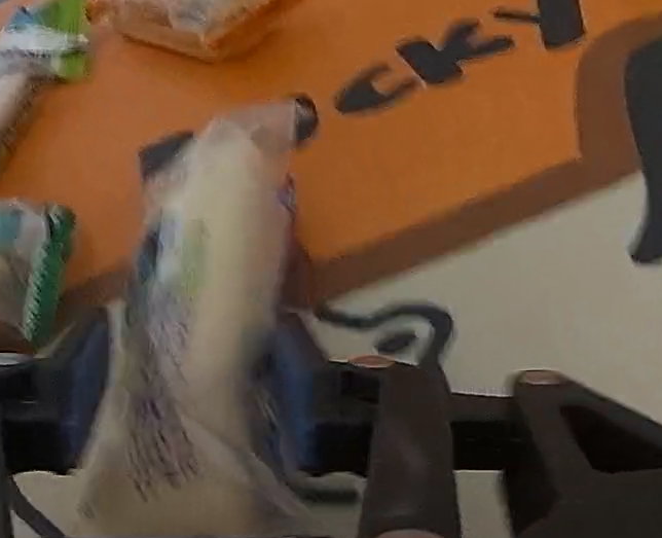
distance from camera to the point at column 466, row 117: 0.230 meters
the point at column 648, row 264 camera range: 0.177 meters
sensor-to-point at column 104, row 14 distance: 0.329 meters
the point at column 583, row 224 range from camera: 0.191 meters
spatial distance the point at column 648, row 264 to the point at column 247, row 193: 0.102 meters
